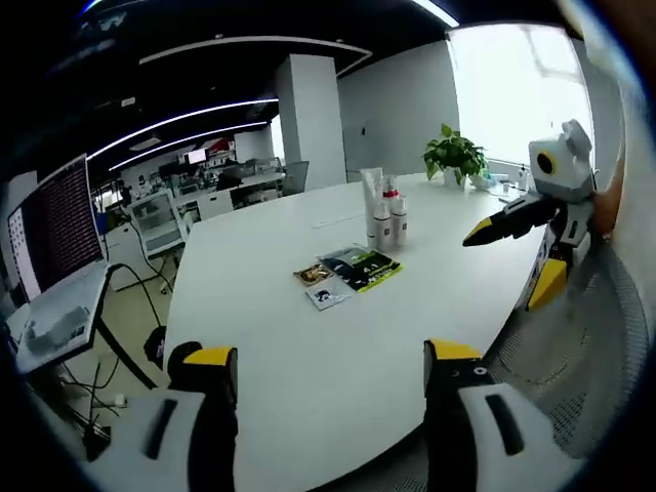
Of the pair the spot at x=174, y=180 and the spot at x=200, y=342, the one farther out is the spot at x=174, y=180.
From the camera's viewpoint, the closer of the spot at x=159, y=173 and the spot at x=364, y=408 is the spot at x=364, y=408.
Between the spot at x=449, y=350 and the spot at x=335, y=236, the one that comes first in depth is the spot at x=449, y=350.
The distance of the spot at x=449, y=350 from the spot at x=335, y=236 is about 21.0 inches.
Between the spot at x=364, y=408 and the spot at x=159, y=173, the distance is 240.6 inches.
